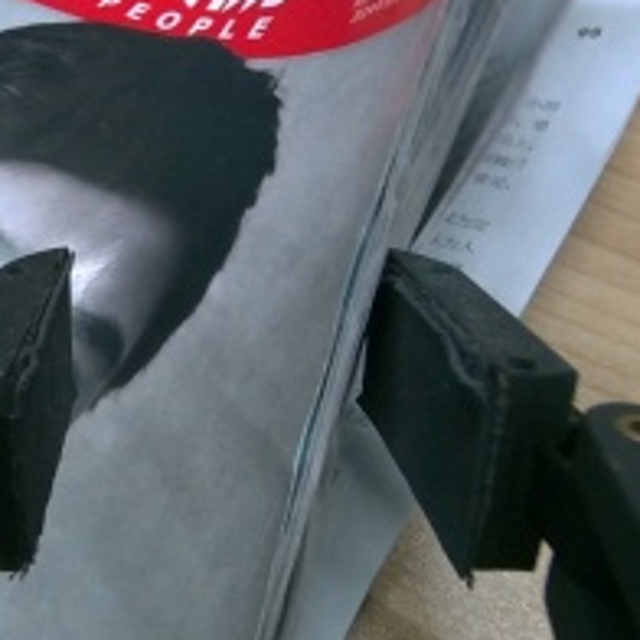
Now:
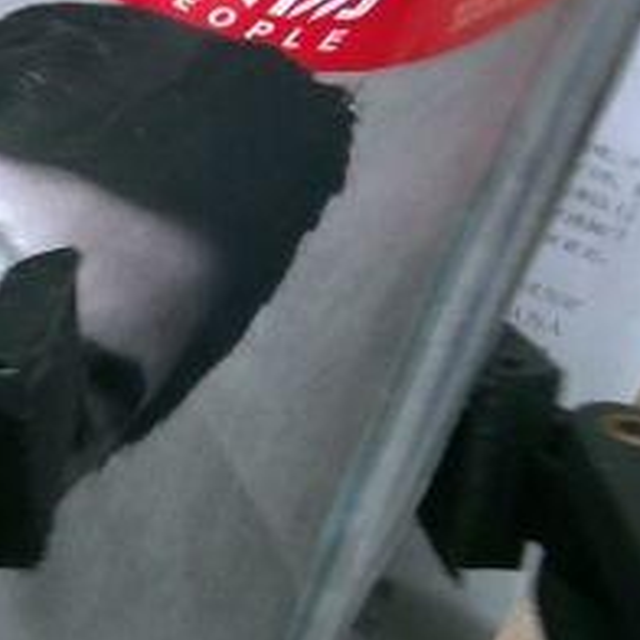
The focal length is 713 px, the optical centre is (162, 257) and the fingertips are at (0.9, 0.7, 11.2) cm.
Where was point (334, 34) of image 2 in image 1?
[261, 21]
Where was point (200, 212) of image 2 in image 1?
[158, 191]
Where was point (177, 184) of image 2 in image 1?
[137, 168]
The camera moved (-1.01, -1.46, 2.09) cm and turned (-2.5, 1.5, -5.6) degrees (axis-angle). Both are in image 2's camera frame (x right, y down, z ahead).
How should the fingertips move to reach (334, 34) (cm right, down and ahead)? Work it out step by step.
In image 1: (261, 21)
Lens distortion: small
Without the rotation = (261, 21) rotated by (2.5, -1.5, 5.6) degrees = (268, -3)
Parallax in x = 268 - 334 = -66 px
Pixels from centre = 268 - 162 = 106 px
Depth = (focal length * move right - pixels from centre * move ahead) / parallax = (713 * (-1.01) - 106 * 2.09) / (-66) = (-720.13 - 221.54) / (-66) = -941.67 / (-66) = 14.3 cm
Right of the camera = (x - centre x) * depth / focal length = (334 - 162) * 14.3 / 713 = 3.4 cm
Down from the camera = (y - centre y) * depth / focal length = (34 - 257) * 14.3 / 713 = -4.5 cm
Offset = (right, down, depth) - fingertips = (3.4, -4.5, 14.3) - (0.9, 0.7, 11.2) = (2.5, -5.2, 3.1) cm
Between the fingers? no
